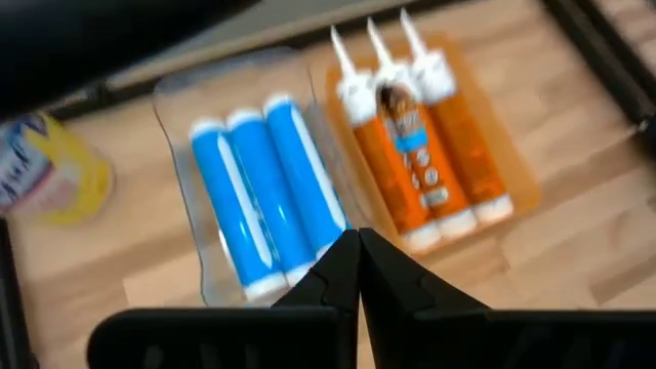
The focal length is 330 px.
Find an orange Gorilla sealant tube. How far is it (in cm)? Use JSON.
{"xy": [417, 229], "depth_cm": 37.6}
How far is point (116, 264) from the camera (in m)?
0.391
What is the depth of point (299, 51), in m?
0.482
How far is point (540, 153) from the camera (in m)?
0.473
